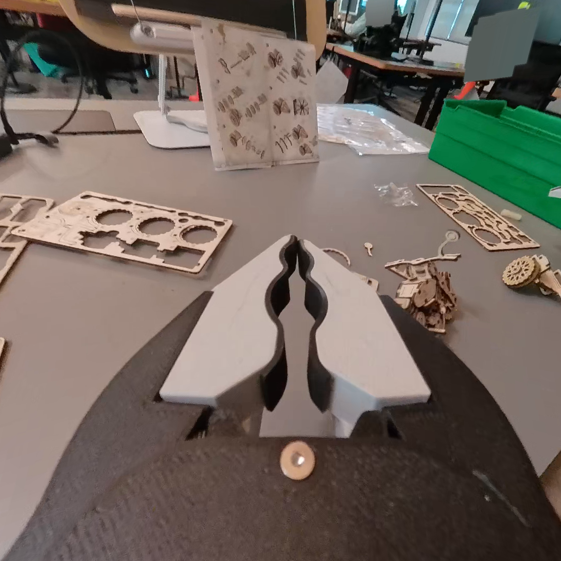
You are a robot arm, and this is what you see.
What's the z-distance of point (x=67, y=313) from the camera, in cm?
22.1 centimeters

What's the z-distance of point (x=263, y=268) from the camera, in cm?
10.9 centimeters

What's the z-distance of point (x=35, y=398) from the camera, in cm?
18.0 centimeters

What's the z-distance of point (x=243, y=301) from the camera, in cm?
9.3 centimeters

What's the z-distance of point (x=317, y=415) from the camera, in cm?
18.4 centimeters

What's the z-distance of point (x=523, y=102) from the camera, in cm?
240.4 centimeters

